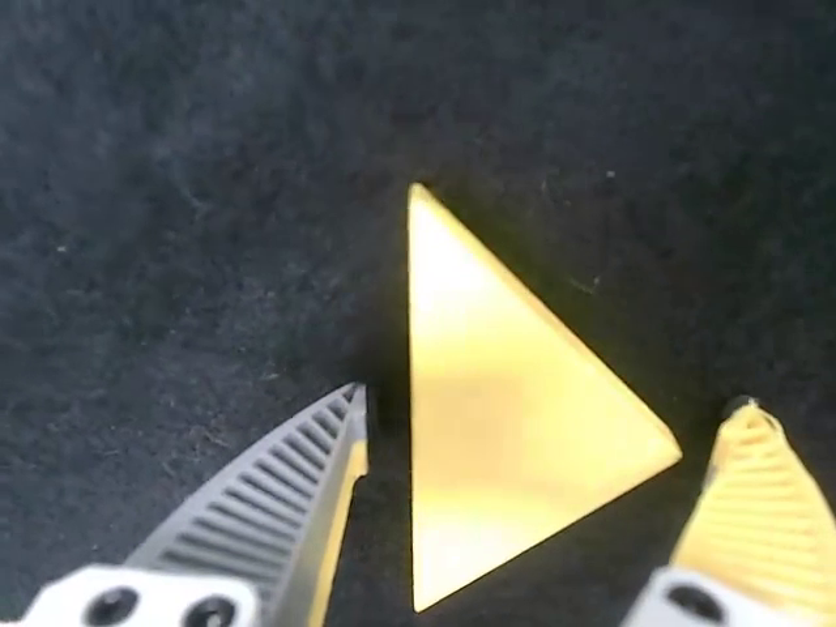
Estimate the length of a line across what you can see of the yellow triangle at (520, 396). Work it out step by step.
True size ≈ 3.9 cm
Edge pixels: (412, 398), (634, 395)
Size in the image = √((634 - 412)² + (398 - 395)²) = 222 px
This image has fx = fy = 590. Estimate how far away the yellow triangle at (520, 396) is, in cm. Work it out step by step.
Distance = focal length · true size / size in the image = 590 · 3.9 / 222 = 10.4 cm
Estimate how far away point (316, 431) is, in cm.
10.3
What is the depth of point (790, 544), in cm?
8.3
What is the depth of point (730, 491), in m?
0.093
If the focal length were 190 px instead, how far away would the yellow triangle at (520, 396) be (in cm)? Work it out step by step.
Distance = focal length · true size / size in the image = 190 · 3.9 / 222 = 3.3 cm
